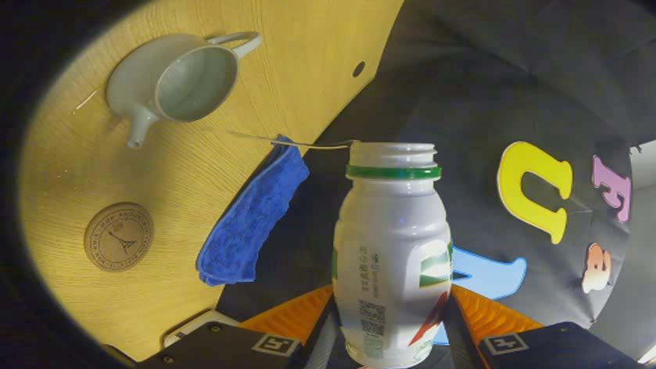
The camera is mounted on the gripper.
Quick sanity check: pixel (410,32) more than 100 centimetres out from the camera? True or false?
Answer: false
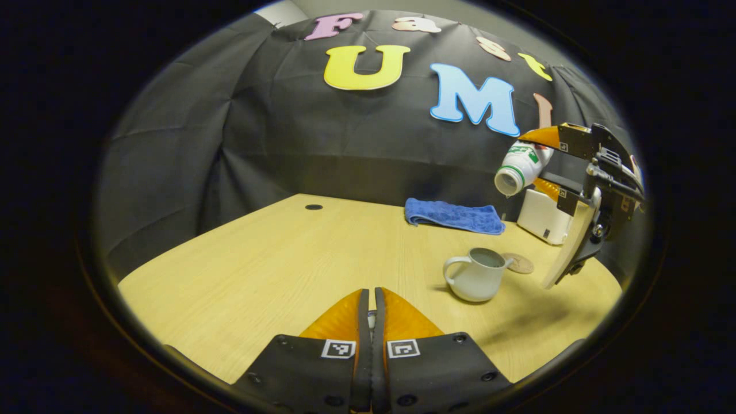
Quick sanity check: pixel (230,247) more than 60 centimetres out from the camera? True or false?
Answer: false
